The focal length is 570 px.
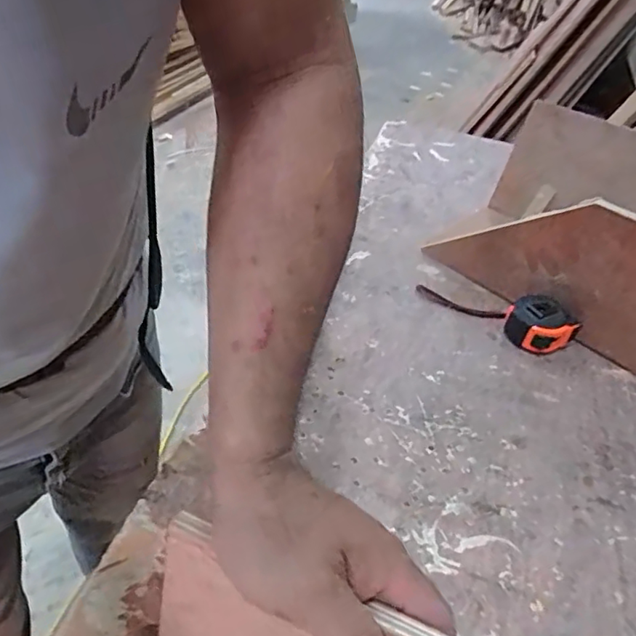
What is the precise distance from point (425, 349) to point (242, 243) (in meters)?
0.389

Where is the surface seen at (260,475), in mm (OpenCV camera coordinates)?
(-27, 74, 266)

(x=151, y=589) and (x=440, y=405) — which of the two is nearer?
(x=151, y=589)

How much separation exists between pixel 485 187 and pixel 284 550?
31.28 inches

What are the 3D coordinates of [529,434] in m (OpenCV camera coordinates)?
(0.209, 0.115, 0.568)

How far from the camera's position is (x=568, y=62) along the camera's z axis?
1763mm

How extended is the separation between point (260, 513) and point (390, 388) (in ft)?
1.158

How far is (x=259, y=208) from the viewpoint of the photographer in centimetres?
30.0

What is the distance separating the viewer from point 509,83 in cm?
198.0

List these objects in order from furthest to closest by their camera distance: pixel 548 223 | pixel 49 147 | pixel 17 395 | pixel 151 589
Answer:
pixel 548 223 → pixel 151 589 → pixel 17 395 → pixel 49 147

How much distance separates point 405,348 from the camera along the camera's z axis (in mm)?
646

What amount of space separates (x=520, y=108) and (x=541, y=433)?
158.2cm

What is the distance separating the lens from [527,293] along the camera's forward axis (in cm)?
68.2

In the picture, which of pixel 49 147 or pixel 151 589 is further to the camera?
pixel 151 589

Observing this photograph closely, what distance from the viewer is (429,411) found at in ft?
1.894

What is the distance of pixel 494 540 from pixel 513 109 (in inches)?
68.14

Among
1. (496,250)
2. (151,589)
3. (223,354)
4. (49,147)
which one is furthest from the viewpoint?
(496,250)

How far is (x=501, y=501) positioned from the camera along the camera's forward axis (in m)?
0.507

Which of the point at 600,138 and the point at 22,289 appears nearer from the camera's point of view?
the point at 22,289

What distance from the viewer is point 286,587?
244 mm

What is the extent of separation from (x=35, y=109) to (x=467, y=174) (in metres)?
0.848

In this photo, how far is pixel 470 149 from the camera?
102.8 cm

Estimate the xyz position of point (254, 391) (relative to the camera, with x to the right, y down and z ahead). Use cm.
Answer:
(-3.1, 3.6, 28.0)
